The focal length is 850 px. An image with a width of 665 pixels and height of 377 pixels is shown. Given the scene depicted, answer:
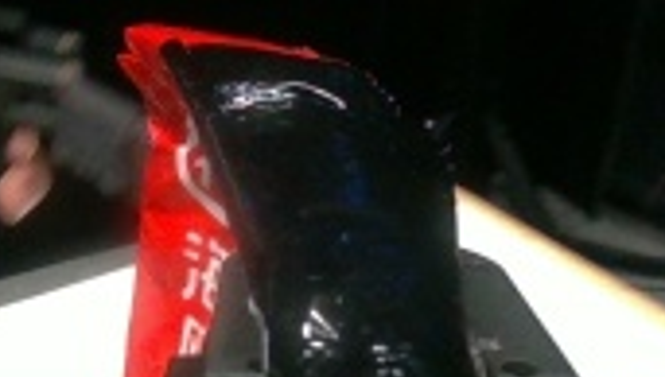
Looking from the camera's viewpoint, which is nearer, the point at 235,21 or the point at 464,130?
the point at 235,21

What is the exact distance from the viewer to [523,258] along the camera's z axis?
658 mm

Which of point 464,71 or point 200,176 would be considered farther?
point 464,71

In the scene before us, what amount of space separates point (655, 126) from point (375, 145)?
1.717 meters

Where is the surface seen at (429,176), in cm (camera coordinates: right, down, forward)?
(1.1, -0.1, 10.0)

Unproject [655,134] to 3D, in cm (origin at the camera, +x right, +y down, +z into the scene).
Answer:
(62.3, -10.1, 171.0)

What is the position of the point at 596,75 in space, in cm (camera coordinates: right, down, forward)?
(47.7, -20.1, 160.5)

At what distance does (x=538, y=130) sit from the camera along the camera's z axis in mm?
1734

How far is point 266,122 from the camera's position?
0.105m

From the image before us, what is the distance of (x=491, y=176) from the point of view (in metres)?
1.776

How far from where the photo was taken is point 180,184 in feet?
0.473

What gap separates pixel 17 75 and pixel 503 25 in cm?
148.4

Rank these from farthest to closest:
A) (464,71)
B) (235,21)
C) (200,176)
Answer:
(464,71)
(235,21)
(200,176)

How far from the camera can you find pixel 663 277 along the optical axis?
1787 millimetres

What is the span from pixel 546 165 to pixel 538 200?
72mm

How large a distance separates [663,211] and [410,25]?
65.7 centimetres

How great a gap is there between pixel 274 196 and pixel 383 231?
0.042ft

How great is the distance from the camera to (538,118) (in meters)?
1.726

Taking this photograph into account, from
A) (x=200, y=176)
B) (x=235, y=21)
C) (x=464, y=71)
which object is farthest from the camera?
(x=464, y=71)

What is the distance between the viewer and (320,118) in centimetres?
10.6

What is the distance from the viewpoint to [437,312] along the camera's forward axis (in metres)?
0.083

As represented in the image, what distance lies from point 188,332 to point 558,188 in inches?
66.50

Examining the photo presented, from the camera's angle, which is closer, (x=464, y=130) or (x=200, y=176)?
(x=200, y=176)
